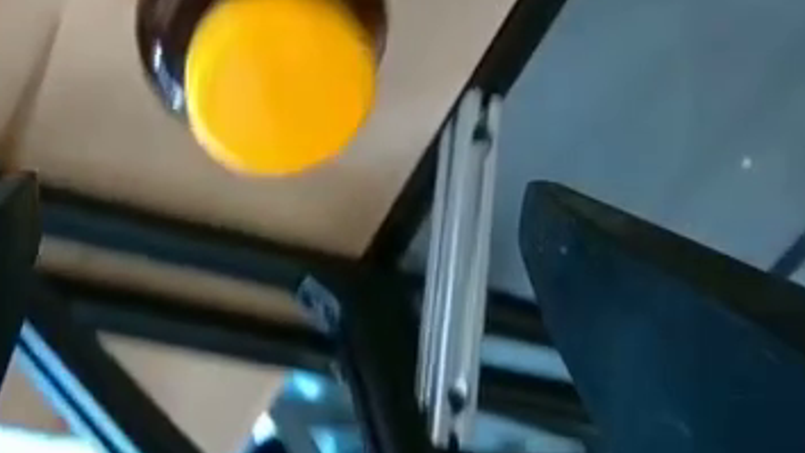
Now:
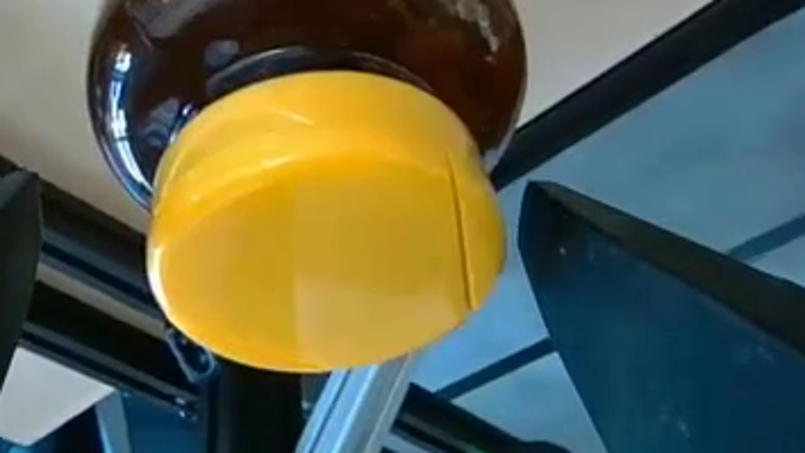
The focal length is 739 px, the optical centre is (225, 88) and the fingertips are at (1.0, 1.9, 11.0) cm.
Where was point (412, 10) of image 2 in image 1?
out of view
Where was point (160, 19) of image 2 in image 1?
[164, 13]
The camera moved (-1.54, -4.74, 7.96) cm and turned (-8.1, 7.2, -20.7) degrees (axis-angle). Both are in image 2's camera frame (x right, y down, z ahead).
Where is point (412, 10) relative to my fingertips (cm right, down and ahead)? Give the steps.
In image 1: out of view, so can't triangulate
Estimated depth ≈ 9.4 cm
Right of the camera = (x - centre x) * depth / focal length = (412 - 225) * 9.4 / 739 = 2.4 cm
Down from the camera = (y - centre y) * depth / focal length = (10 - 88) * 9.4 / 739 = -1.0 cm
Offset = (right, down, depth) - fingertips = (2.4, -1.0, 9.4) - (1.0, 1.9, 11.0) = (1.4, -2.9, -1.6) cm
Between the fingers? no
